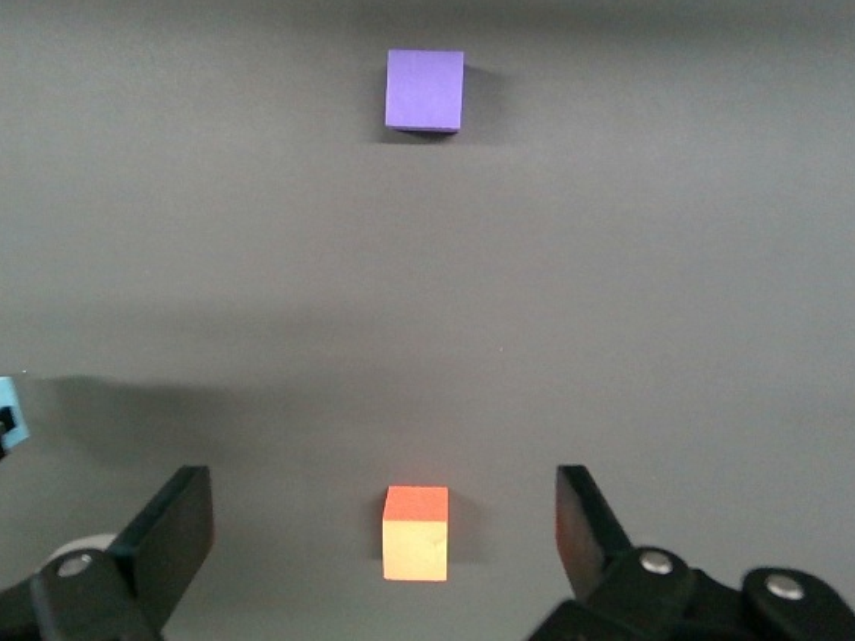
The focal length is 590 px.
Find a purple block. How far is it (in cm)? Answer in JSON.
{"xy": [425, 79], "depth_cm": 47.5}
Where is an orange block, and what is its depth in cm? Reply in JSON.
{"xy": [415, 511], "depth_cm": 56.0}
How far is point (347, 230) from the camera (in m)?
0.558
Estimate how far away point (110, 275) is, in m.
0.580
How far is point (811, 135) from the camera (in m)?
0.520
